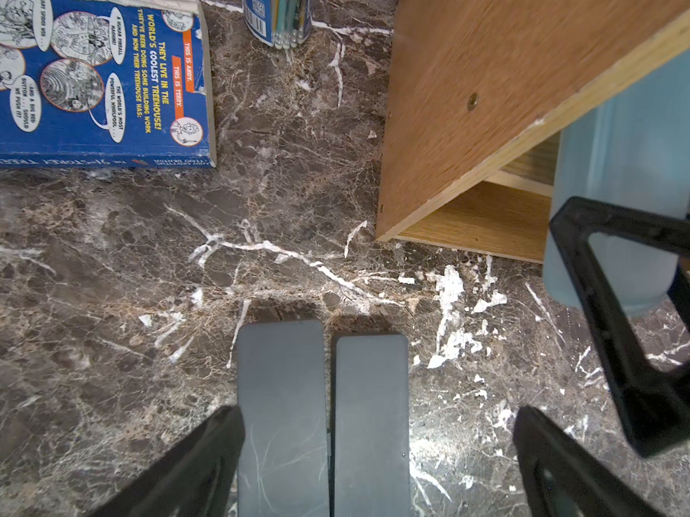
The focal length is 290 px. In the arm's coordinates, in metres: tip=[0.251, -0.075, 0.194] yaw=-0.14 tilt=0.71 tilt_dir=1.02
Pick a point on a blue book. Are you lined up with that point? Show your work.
Blue book: pixel (92, 76)
Going straight down, the gripper lands at: (315, 355)
Offset right in the picture ≈ -0.177 m
Offset up in the picture ≈ 0.200 m
Picture right, in the arm's axes = (cos(yaw), sin(yaw)) = (cos(-0.14), sin(-0.14)) = (0.990, -0.140)
Picture up, in the arm's axes = (-sin(yaw), cos(yaw)) = (0.140, 0.990)
Move = offset right * picture right + offset up * picture up = -0.177 * (0.990, -0.140) + 0.200 * (0.140, 0.990) = (-0.147, 0.223) m
New position = tip + move = (0.251, -0.075) + (-0.147, 0.223) = (0.104, 0.148) m
Length of the move = sqrt((-0.147)^2 + 0.223^2) = 0.267 m
Lined up (within 0.02 m)? 0.267 >= 0.02, so no
